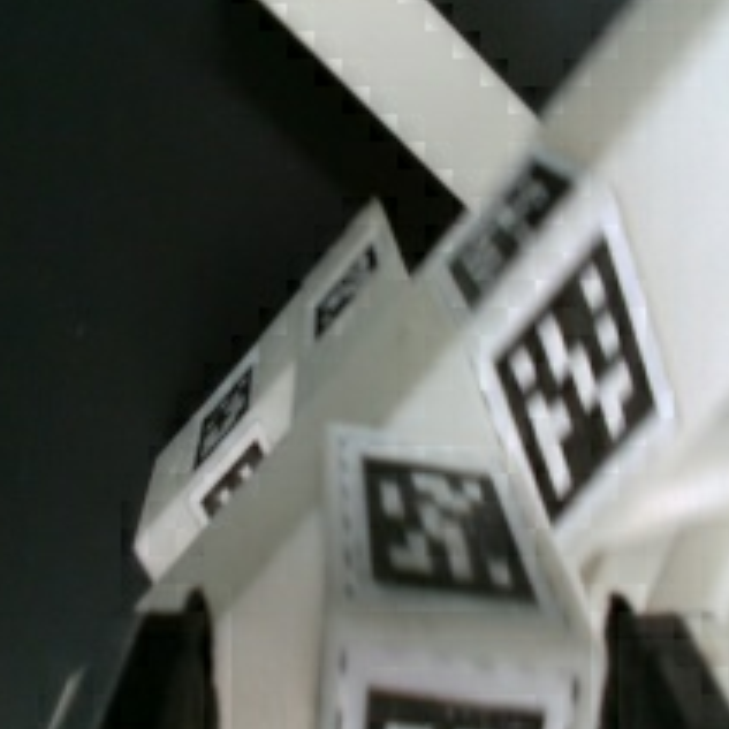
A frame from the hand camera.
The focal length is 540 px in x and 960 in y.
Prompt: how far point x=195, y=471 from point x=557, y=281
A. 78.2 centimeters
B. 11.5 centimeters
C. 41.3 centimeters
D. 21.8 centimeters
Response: B

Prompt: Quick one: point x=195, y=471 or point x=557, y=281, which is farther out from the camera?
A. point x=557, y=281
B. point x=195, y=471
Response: B

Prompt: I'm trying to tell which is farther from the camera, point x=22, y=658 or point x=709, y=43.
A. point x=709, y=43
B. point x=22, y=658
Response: B

